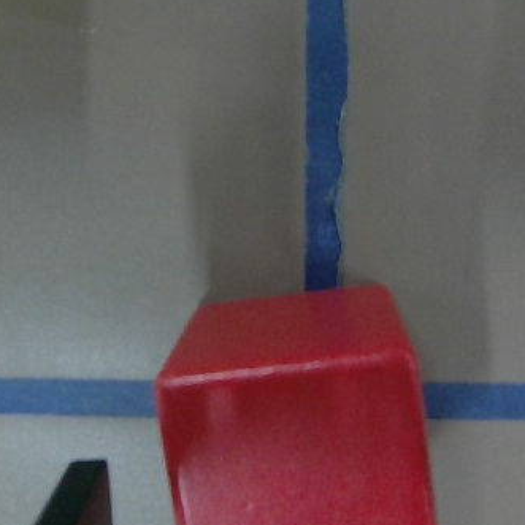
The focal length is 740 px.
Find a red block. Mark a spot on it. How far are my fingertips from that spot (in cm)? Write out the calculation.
Where the fingertips would meet: at (328, 471), depth ~ 16.0 cm
Red block: at (291, 395), depth ~ 13.5 cm
Forward = object depth - fingertip depth = 13.5 - 16.0 = -2.5 cm
Right of the fingertips ~ -0.9 cm
Down from the fingertips ~ -2.3 cm
Distance = sqrt(forward**2 + right**2 + down**2) = sqrt((-2.5)**2 + (-0.9)**2 + (-2.3)**2) = 3.5 cm
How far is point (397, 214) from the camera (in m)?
0.178
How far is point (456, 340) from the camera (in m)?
0.182
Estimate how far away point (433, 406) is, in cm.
18.5
